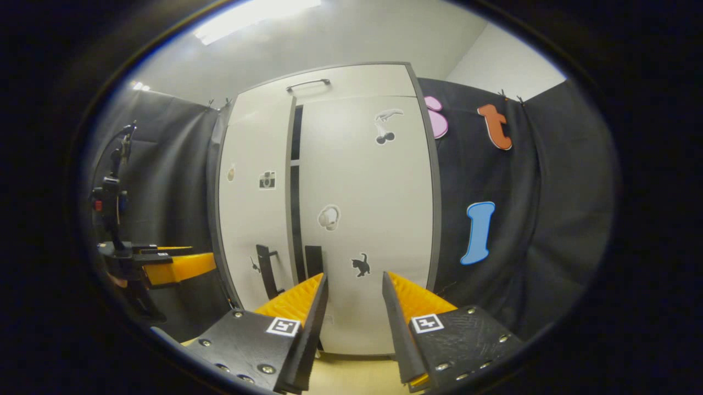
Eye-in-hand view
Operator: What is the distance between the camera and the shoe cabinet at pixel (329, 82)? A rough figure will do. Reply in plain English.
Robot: Measured from the camera, the shoe cabinet at pixel (329, 82) is 34 centimetres away.
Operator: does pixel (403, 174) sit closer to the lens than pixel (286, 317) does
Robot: no
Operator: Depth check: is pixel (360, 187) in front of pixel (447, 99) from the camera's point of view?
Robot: yes
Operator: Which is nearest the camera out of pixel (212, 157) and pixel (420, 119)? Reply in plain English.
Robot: Looking at pixel (212, 157) and pixel (420, 119), the camera sits closer to pixel (420, 119).
